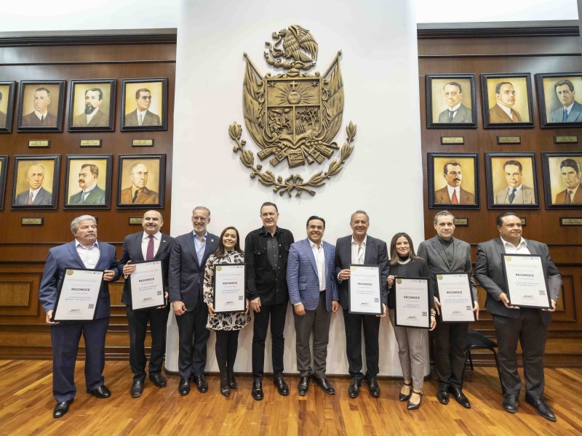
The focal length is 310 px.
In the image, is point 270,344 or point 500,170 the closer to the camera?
point 270,344

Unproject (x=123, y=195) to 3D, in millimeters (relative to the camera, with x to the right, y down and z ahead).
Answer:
(-2321, -307, 4332)

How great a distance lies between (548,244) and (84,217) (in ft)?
17.7

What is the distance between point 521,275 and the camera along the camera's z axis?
2.71 meters

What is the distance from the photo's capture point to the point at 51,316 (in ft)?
8.63

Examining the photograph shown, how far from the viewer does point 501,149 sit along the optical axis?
4238 mm

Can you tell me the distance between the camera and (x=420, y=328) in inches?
111

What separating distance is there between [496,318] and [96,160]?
517 cm

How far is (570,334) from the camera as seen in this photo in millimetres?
4012

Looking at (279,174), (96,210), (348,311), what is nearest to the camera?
(348,311)

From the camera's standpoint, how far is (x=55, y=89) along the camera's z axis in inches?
179

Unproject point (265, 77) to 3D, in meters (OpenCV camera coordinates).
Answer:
(-0.31, -1.71, 3.79)

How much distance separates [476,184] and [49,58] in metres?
6.33

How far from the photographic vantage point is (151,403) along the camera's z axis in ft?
9.22

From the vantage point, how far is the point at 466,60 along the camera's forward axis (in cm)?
441

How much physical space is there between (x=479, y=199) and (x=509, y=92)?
5.17 feet

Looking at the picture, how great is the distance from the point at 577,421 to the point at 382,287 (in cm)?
183

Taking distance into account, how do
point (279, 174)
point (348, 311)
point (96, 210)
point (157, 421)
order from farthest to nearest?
point (96, 210), point (279, 174), point (348, 311), point (157, 421)

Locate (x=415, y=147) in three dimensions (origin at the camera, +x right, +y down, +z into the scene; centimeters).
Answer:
(143, -81, 360)

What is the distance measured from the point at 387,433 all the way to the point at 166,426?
1694 millimetres

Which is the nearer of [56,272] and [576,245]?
[56,272]

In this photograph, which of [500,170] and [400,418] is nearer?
[400,418]

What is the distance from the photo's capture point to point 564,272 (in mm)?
4059
